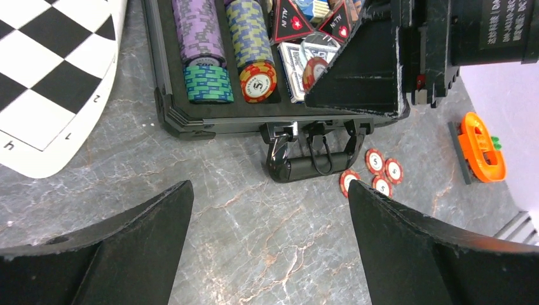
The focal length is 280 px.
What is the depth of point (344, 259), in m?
0.324
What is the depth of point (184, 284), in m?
0.231
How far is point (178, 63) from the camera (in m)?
0.230
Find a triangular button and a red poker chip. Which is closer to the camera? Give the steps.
Triangular button: pixel (292, 28), depth ≈ 29.5 cm
Red poker chip: pixel (391, 168), depth ≈ 41.3 cm
Comparison: 29.5 < 41.3
Answer: triangular button
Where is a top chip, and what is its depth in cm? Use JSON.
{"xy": [373, 157], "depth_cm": 39.9}
